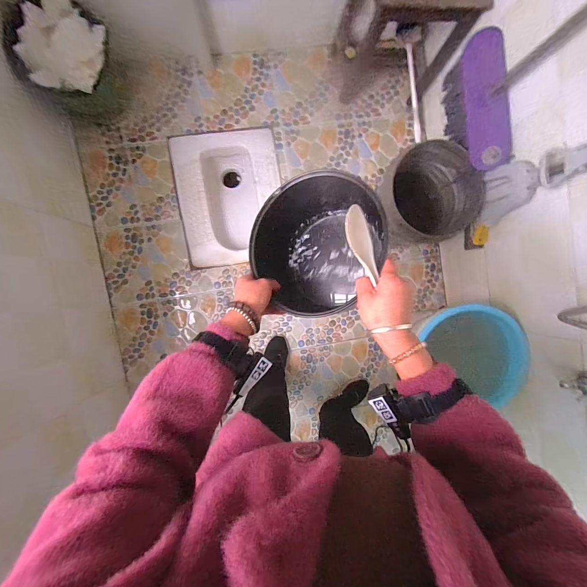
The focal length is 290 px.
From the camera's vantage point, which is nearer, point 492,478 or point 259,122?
point 492,478

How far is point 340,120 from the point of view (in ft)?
4.135

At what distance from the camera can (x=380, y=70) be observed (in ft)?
4.039

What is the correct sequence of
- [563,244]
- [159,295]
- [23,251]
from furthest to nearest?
1. [159,295]
2. [23,251]
3. [563,244]

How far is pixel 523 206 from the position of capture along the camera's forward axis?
829mm

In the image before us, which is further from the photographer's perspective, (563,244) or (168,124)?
(168,124)

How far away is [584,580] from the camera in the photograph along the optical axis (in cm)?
19.6

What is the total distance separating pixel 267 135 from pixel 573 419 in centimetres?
144.3

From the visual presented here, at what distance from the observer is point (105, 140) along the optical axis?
1.217 meters

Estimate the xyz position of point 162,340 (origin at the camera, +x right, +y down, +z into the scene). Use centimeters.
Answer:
(-54.5, 20.4, 122.2)

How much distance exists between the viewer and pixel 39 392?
2.694 feet

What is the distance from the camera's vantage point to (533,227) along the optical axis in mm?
812

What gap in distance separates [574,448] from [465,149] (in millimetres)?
939

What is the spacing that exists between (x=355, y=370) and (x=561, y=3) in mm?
1203

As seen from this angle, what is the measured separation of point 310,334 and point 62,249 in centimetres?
91.9

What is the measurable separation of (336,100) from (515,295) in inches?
41.20

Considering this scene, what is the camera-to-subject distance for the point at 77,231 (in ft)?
3.524

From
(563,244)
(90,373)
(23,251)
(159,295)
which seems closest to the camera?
(563,244)

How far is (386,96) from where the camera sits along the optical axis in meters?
1.269

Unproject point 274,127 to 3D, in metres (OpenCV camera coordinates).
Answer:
(-0.075, -0.692, 1.259)

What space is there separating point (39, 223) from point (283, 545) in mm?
1102

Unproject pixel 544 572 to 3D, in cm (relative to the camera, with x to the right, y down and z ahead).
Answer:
(20.0, 22.2, 20.7)
